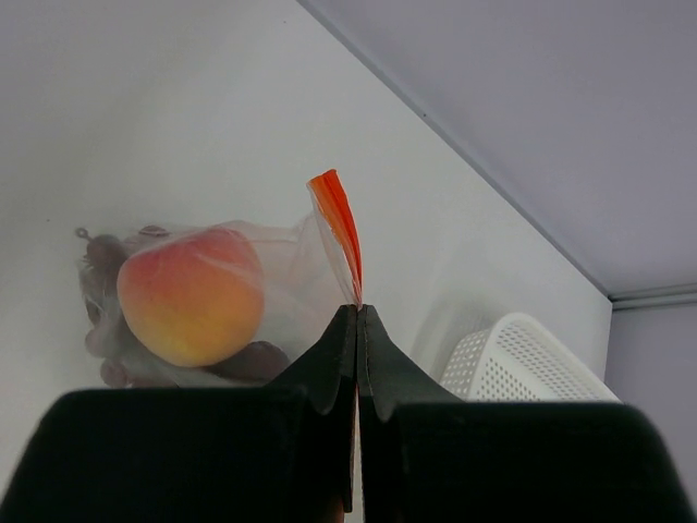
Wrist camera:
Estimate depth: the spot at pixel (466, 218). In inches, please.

approximately 25.4 inches

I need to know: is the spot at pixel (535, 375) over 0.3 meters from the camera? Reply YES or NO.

YES

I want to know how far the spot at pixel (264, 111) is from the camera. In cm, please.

approximately 48.8 centimeters

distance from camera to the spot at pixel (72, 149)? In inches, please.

approximately 14.6 inches

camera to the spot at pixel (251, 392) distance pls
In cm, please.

approximately 3.5 centimeters

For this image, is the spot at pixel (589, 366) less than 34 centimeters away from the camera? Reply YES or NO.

NO

